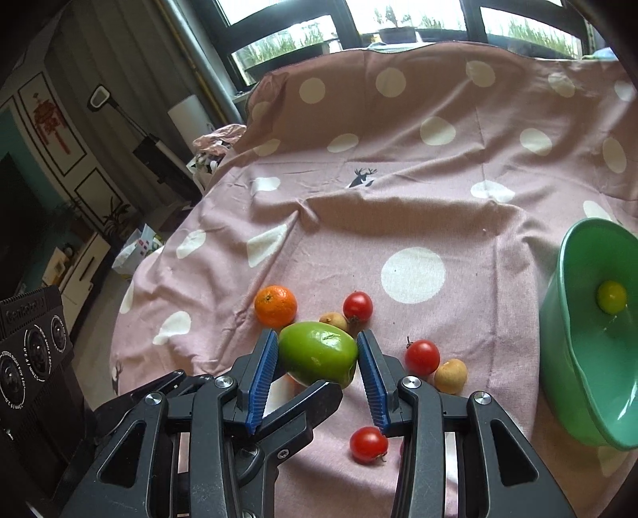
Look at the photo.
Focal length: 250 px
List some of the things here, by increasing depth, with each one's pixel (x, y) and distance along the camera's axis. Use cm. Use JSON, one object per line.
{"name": "red cherry tomato", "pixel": [367, 444], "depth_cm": 14.0}
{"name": "small brown potato", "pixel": [450, 377], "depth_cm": 15.1}
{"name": "red cherry tomato", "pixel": [422, 358], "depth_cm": 16.9}
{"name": "small brown potato", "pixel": [335, 319], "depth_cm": 21.5}
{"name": "red cherry tomato", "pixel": [357, 307], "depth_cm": 21.8}
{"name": "white paper roll", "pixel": [189, 116], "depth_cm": 84.2}
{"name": "potted plant", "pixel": [117, 221], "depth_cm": 162.8}

